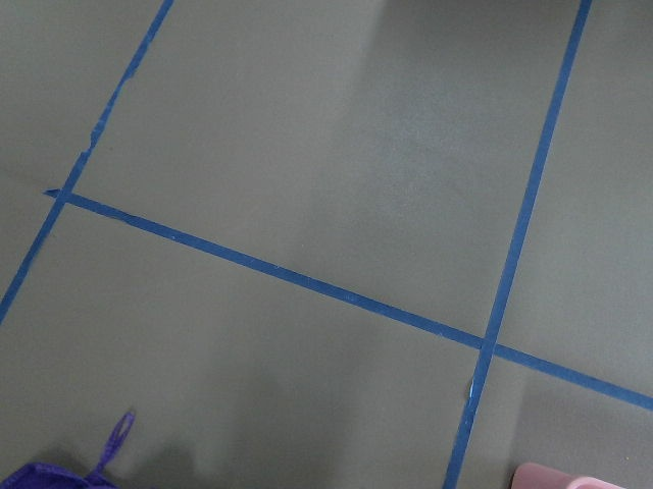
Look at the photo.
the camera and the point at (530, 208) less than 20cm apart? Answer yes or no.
No.
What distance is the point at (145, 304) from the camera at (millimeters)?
Around 406mm.
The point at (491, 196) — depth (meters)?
Around 0.425m.
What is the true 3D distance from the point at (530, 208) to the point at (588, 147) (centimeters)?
Around 8.4cm.
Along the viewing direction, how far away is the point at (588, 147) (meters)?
Around 0.435m.
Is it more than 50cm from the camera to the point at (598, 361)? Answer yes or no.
No.
